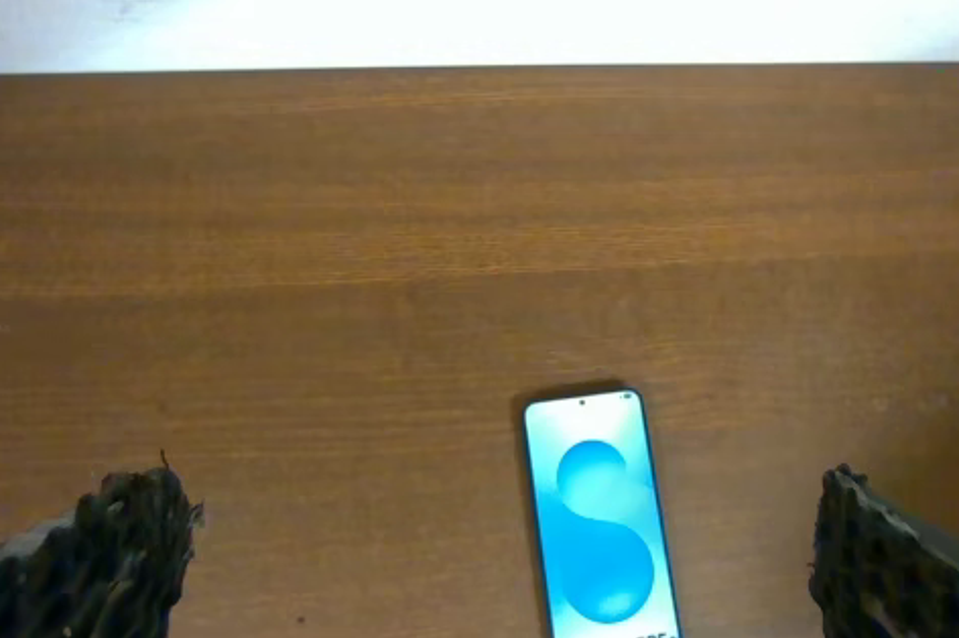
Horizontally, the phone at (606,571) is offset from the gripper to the right.
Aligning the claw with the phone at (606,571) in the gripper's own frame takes 0.053 m right and 0.252 m down.
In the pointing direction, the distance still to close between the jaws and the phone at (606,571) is 0.199 m.
